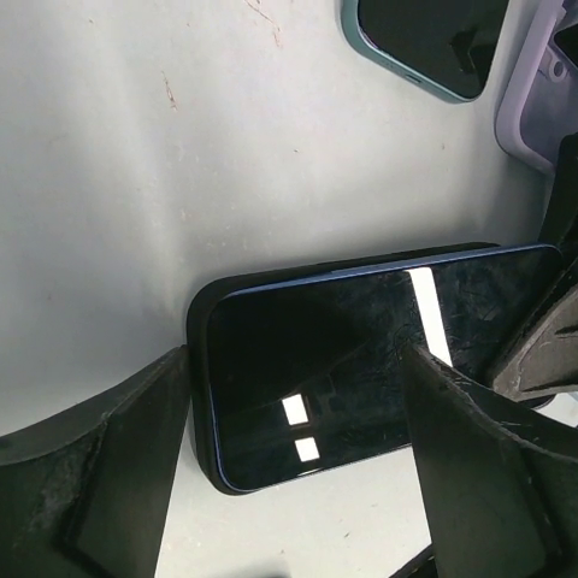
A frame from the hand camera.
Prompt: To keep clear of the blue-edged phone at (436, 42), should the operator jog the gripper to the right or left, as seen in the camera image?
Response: Left.

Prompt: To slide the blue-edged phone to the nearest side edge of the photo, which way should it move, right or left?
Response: Right.

